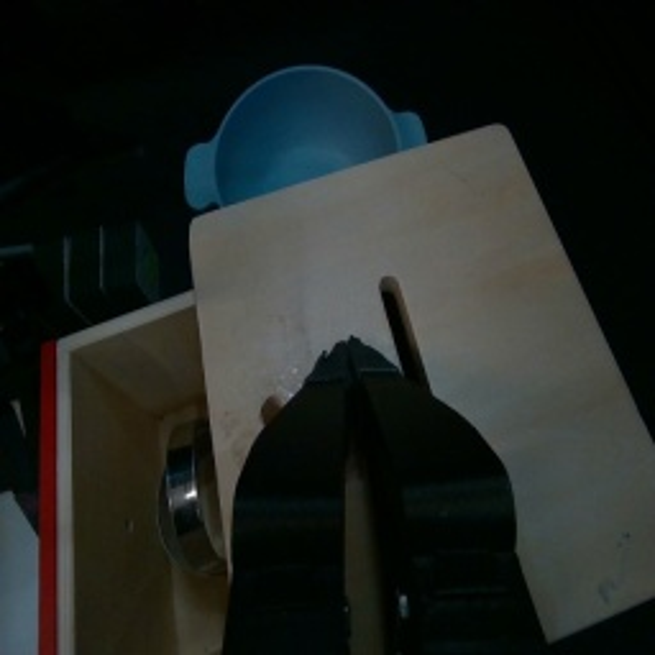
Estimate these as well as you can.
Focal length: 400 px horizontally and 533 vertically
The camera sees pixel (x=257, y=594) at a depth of 6.8 cm.
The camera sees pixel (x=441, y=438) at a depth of 8.4 cm.
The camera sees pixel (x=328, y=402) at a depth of 10.3 cm.
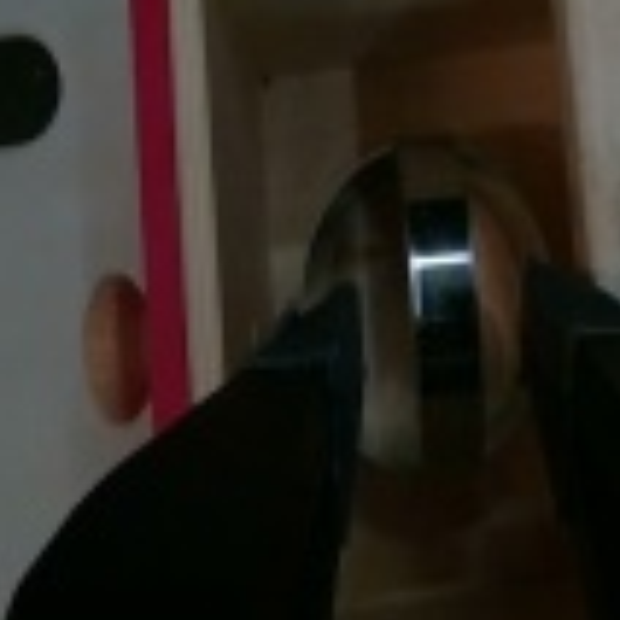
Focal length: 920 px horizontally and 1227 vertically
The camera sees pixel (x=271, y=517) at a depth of 8.4 cm.
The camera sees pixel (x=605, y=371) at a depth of 10.3 cm.
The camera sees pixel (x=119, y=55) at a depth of 25.6 cm.
